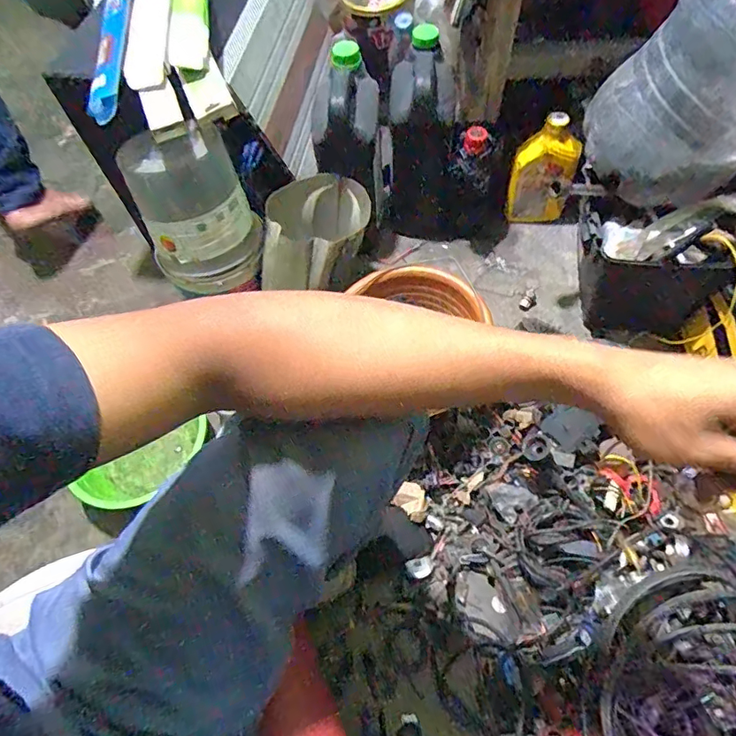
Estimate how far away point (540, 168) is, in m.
0.949
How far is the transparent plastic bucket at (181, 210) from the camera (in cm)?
74.2
